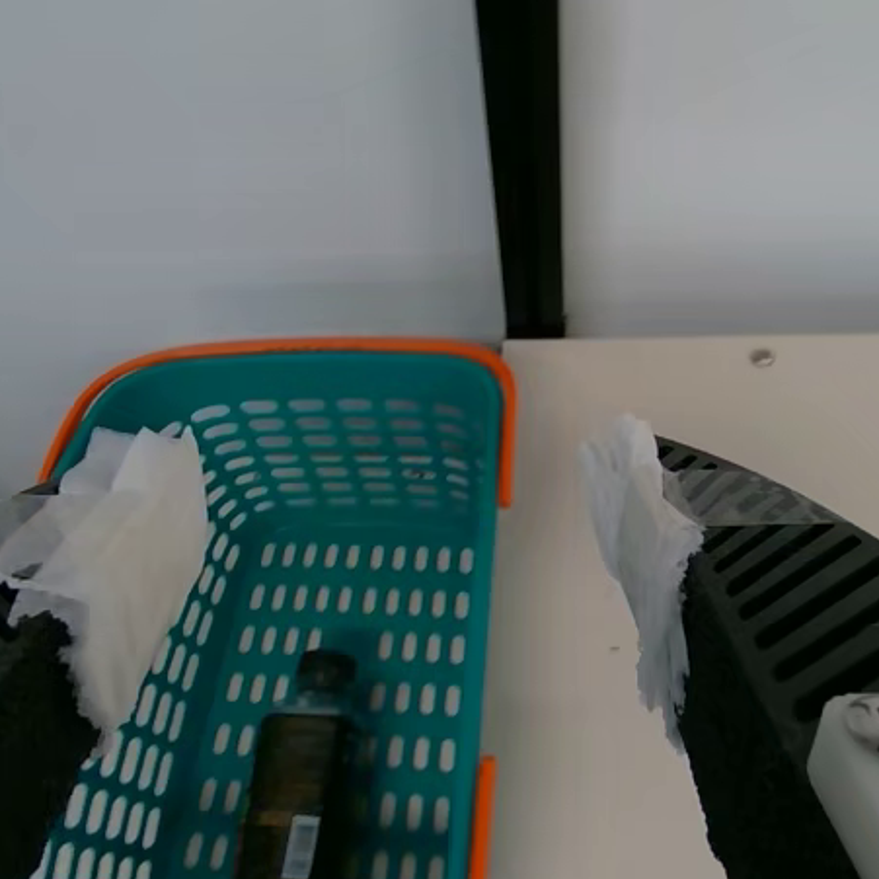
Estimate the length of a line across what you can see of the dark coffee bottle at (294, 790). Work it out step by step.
Actual span: about 6.7 cm
Opposite edges: (252, 782), (356, 802)
Span in the image = sqrt((356 - 252)^2 + (802 - 782)^2) = 106 px
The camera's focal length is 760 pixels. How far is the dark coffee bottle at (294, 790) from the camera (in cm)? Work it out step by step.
Depth = focal length * actual span / span in the image = 760 * 6.7 / 106 = 48.0 cm
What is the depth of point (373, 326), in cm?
60.9
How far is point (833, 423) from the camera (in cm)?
46.7
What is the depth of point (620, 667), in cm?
40.3
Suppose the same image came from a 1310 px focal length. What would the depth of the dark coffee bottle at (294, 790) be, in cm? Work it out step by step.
Depth = focal length * actual span / span in the image = 1310 * 6.7 / 106 = 82.8 cm
